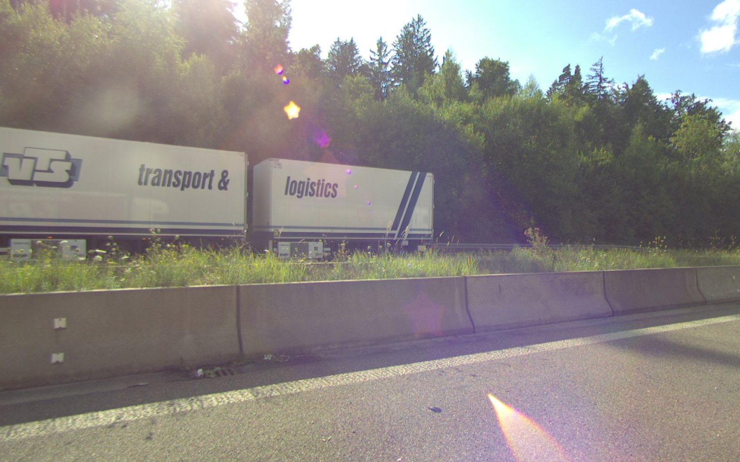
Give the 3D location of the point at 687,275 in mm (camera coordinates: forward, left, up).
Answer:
(10498, -7486, -1018)

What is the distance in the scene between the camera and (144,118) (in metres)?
25.0

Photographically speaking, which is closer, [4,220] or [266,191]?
[4,220]

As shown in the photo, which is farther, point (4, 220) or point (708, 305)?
point (4, 220)

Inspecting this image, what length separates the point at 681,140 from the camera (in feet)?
169

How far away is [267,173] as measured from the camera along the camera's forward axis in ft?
56.4

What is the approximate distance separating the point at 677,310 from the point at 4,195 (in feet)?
57.2

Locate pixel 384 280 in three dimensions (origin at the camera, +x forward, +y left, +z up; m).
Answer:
(6.57, -0.21, -0.68)

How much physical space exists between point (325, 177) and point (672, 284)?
40.3 feet

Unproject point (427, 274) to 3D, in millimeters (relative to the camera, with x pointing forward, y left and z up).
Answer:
(6940, -872, -635)

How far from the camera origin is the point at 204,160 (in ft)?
53.1

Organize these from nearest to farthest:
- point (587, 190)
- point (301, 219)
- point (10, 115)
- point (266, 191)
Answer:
point (266, 191) → point (301, 219) → point (10, 115) → point (587, 190)

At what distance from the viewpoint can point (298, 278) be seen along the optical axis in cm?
633

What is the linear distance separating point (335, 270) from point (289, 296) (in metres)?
1.20

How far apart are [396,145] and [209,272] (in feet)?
90.3

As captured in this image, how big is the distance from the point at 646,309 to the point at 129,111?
24213mm

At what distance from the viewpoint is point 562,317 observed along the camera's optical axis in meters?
8.03

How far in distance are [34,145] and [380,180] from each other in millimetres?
11648

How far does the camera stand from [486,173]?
36559mm

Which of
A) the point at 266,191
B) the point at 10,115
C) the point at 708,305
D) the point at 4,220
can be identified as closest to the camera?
the point at 708,305

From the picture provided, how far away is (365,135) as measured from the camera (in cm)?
3275

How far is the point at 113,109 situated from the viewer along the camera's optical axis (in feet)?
80.4

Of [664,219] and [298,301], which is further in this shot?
[664,219]
